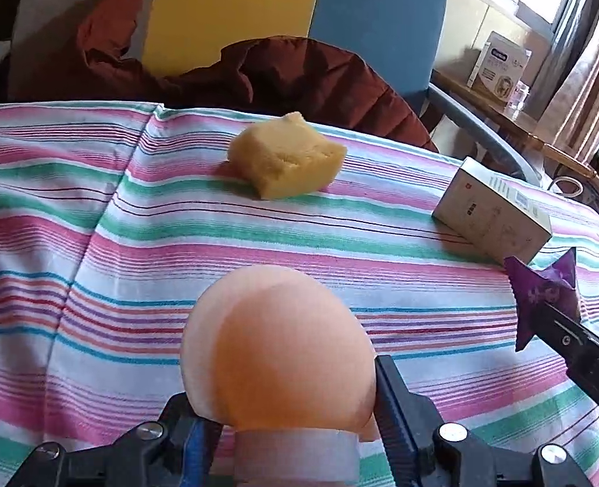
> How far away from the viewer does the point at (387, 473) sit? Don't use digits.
twelve centimetres
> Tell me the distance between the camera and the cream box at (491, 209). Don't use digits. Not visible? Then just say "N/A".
twenty-six centimetres
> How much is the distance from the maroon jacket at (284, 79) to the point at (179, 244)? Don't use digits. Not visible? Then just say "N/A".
thirty-nine centimetres
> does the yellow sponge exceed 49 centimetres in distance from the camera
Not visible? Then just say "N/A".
no
